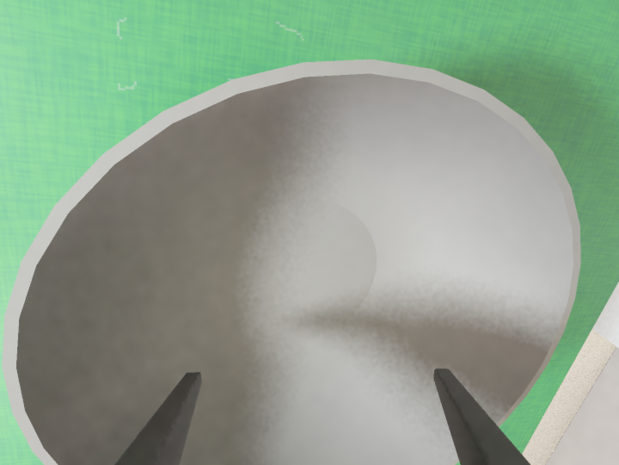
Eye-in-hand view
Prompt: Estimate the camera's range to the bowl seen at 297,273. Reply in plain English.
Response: The camera is 17.5 cm from the bowl seen at 297,273.

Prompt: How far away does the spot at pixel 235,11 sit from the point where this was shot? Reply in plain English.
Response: Roughly 13.0 cm from the viewpoint.

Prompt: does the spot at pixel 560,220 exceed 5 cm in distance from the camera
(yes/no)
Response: yes

